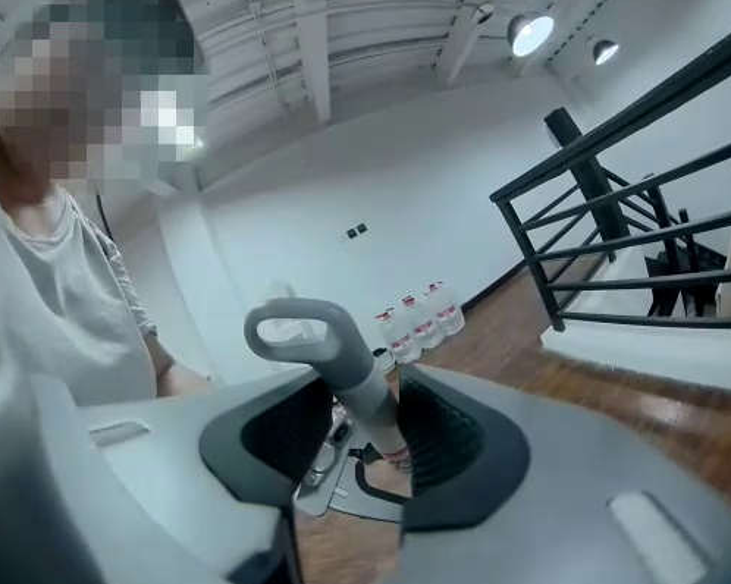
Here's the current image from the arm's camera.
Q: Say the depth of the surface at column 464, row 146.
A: The range from the camera to the surface at column 464, row 146 is 2.2 meters.
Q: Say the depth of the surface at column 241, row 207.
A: The range from the camera to the surface at column 241, row 207 is 2.0 meters.
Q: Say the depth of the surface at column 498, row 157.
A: The range from the camera to the surface at column 498, row 157 is 2.3 meters.
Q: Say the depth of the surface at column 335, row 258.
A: The range from the camera to the surface at column 335, row 258 is 2.2 meters.
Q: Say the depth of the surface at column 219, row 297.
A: The range from the camera to the surface at column 219, row 297 is 1.9 meters.
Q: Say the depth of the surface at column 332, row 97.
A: The range from the camera to the surface at column 332, row 97 is 2.0 meters.
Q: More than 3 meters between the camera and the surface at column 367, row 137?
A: no
